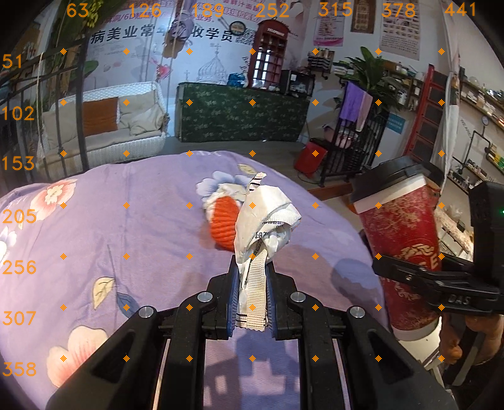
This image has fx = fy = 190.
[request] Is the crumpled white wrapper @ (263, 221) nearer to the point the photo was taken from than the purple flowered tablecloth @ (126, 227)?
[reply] Yep
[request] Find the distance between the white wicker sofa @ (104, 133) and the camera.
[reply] Approximately 4.0 feet
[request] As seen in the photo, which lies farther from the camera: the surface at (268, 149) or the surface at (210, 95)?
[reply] The surface at (268, 149)
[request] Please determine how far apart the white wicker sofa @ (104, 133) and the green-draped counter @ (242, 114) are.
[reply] Approximately 5.7 feet
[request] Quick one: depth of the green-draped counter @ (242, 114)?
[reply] Approximately 7.8 feet
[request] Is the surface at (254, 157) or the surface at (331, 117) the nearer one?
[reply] The surface at (254, 157)
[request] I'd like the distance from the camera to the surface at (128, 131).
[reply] Approximately 4.1 feet
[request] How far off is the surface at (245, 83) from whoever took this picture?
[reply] Approximately 7.9 feet
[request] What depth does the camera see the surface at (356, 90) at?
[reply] Approximately 4.1 feet
